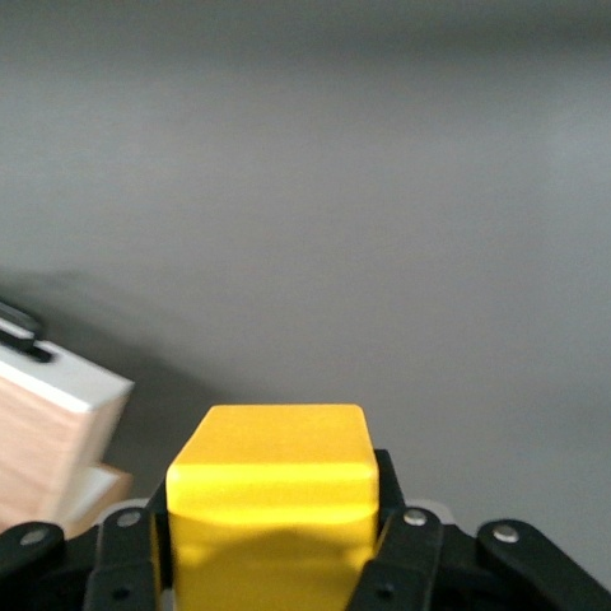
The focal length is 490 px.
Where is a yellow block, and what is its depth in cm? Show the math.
Position in the image: (273, 484)
Endpoints: (168, 507), (377, 507)
Size in the image = 377 - 168 = 209 px
True size: about 4.8 cm
Distance from the camera = focal length * true size / size in the image = 490 * 4.8 / 209 = 11.3 cm
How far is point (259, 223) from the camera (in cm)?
54.1
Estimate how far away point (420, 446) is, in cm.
57.2
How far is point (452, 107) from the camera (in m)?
0.50
